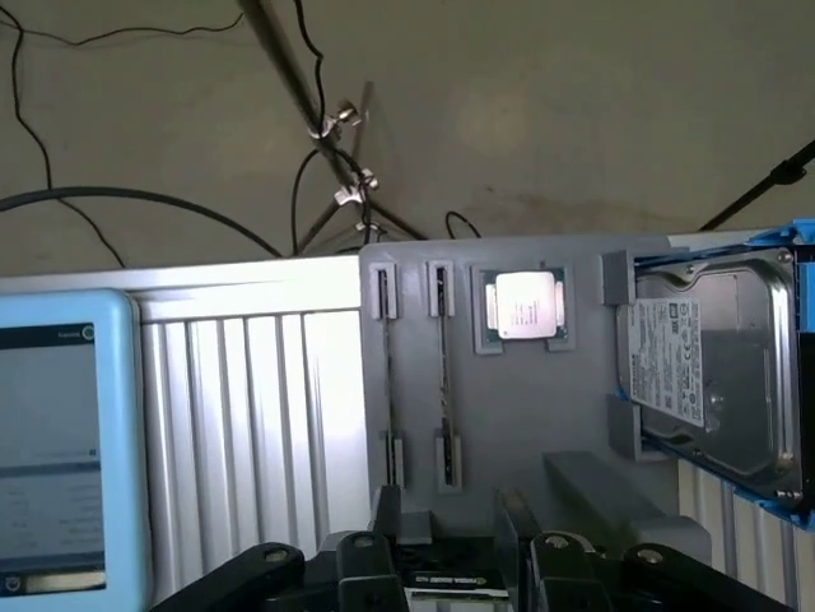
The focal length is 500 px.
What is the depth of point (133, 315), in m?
0.315
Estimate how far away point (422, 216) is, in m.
1.183
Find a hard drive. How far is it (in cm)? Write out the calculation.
Pixel: (708, 356)
Endpoints: (703, 260), (719, 476)
Span in pixels = sqrt((719 - 703)**2 + (476 - 260)**2) = 217 px
Actual span ~ 10.0 cm
Distance = focal length * actual span / span in pixels = 500 * 10.0 / 217 = 23.0 cm
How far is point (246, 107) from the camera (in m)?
1.192
